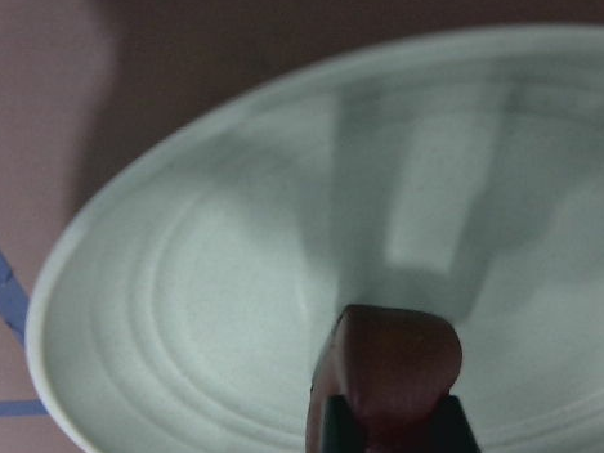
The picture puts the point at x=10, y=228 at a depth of one hundred forty-one millimetres.
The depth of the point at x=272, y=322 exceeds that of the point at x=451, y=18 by sixty-one millimetres.
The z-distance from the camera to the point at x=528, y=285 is one hundred fifty-four millimetres.
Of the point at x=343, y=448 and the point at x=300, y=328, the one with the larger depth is the point at x=300, y=328.
